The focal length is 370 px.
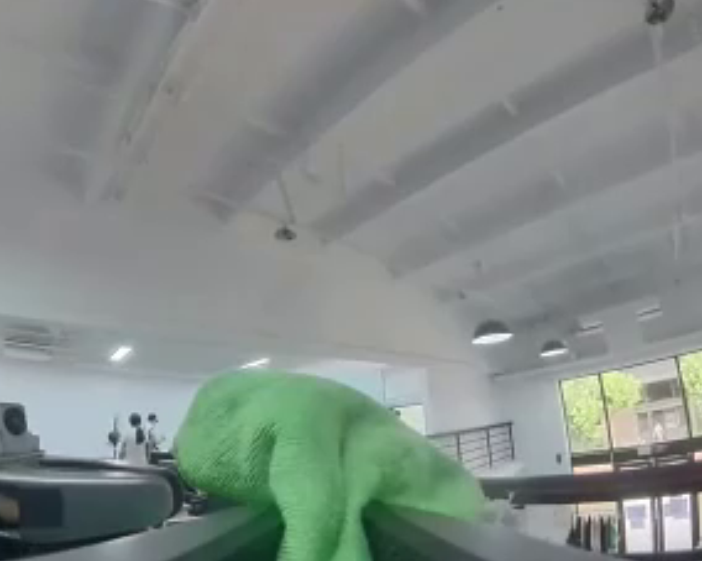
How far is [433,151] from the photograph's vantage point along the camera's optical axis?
3.571m

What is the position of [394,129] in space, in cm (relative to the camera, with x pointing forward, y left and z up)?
(327.0, -39.2, 135.1)

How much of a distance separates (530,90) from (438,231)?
2.116m

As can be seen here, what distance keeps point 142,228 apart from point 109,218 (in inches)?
12.33

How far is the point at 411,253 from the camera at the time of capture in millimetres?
5106

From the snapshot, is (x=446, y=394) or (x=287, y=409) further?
(x=446, y=394)

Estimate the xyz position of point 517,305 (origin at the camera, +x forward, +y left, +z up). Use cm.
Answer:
(615.2, -286.3, -38.6)

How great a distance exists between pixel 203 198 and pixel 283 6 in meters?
2.053

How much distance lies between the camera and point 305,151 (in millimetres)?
3056

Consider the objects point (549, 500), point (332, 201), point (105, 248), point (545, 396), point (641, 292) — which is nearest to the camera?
point (549, 500)

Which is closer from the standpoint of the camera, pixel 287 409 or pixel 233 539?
pixel 233 539

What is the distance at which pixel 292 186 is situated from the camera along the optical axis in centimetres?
372.8

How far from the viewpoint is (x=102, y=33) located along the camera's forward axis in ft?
6.273

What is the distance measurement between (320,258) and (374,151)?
157.2 cm

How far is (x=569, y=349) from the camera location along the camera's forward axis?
5.980 meters

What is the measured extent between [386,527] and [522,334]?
7.135 metres

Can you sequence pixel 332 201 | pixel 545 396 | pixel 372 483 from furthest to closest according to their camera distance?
pixel 545 396 > pixel 332 201 > pixel 372 483

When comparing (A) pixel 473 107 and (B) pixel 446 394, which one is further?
(B) pixel 446 394

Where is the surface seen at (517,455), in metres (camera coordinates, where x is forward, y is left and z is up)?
(6.051, -3.079, -3.116)

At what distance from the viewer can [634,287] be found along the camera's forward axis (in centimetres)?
547.0

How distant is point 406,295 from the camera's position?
5469mm

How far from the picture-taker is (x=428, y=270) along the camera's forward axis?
5.342 meters

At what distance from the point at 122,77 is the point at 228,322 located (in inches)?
92.58
